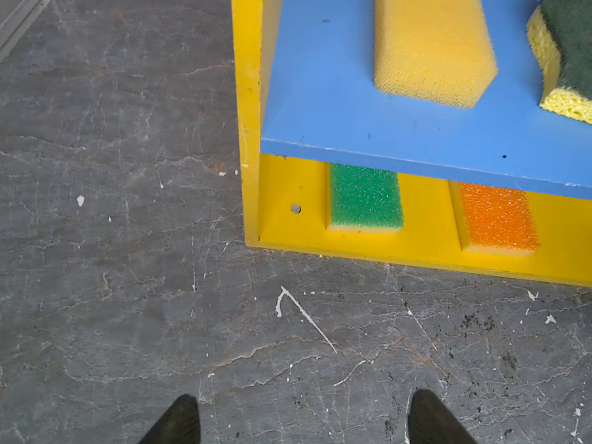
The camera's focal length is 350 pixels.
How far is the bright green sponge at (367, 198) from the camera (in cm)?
33.1
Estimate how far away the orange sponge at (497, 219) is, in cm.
33.2
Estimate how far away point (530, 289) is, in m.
0.34
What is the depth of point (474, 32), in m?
0.22
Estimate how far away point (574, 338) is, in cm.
32.2
